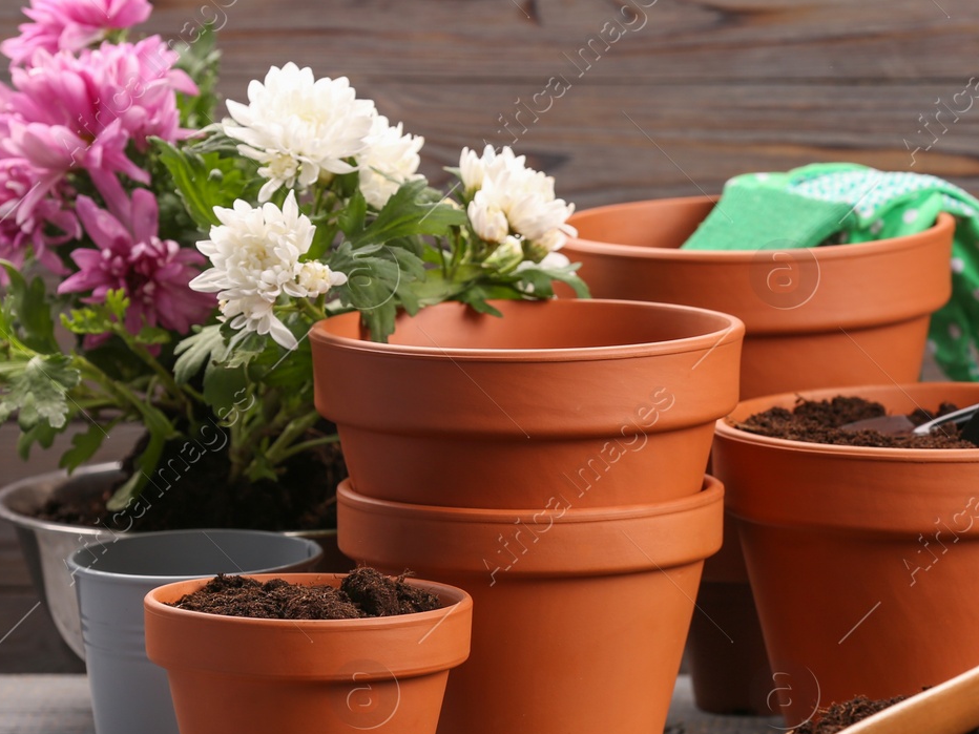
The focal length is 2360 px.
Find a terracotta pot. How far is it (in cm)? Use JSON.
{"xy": [782, 353], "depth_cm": 99.1}
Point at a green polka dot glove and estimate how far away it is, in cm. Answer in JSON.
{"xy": [908, 207], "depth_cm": 102.1}
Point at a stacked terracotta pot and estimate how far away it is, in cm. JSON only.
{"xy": [538, 523], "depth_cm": 85.3}
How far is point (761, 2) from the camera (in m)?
1.179
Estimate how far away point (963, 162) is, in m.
1.194
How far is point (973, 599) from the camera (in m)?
0.897
